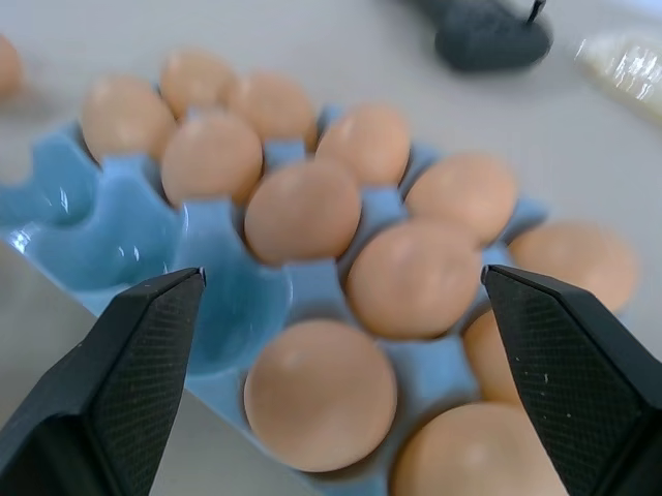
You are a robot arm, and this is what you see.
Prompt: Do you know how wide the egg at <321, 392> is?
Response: ~4.0 centimeters

